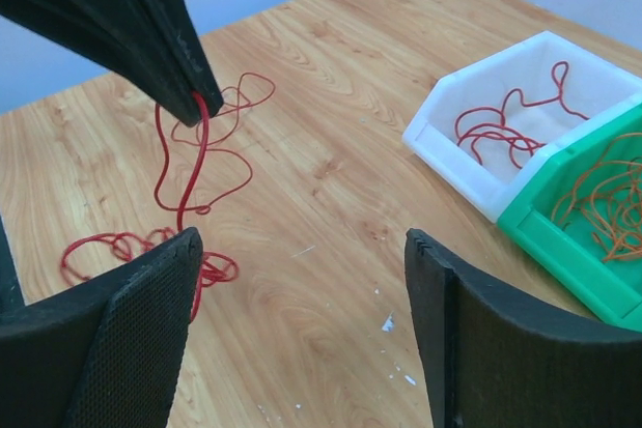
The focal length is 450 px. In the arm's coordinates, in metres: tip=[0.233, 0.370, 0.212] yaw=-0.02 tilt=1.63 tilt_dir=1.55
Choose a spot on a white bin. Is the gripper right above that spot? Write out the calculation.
White bin: at (605, 90)
Going straight down, the gripper lands at: (326, 419)
Gap right in the image ≈ 0.258 m
Gap up in the image ≈ 0.250 m
Image right, in the arm's axes = (cos(yaw), sin(yaw)) = (cos(-0.02), sin(-0.02)) = (1.000, -0.020)
Image up, in the arm's axes = (-sin(yaw), cos(yaw)) = (0.020, 1.000)
Move = gap right · image right + gap up · image up = 0.258 · (1.000, -0.020) + 0.250 · (0.020, 1.000) = (0.263, 0.245) m
Target = tip + move = (0.233, 0.370) + (0.263, 0.245) = (0.496, 0.615) m
Length of the move = √(0.263² + 0.245²) = 0.359 m
Lined up (within 0.02 m)? 0.359 ≥ 0.02, so no
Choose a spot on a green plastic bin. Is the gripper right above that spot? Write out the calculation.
Green plastic bin: at (614, 287)
Going straight down, the gripper lands at: (326, 419)
Gap right in the image ≈ 0.196 m
Gap up in the image ≈ 0.066 m
Image right, in the arm's axes = (cos(yaw), sin(yaw)) = (cos(-0.02), sin(-0.02)) = (1.000, -0.020)
Image up, in the arm's axes = (-sin(yaw), cos(yaw)) = (0.020, 1.000)
Move = gap right · image right + gap up · image up = 0.196 · (1.000, -0.020) + 0.066 · (0.020, 1.000) = (0.197, 0.062) m
Target = tip + move = (0.233, 0.370) + (0.197, 0.062) = (0.430, 0.432) m
Length of the move = √(0.197² + 0.062²) = 0.207 m
Lined up (within 0.02 m)? 0.207 ≥ 0.02, so no
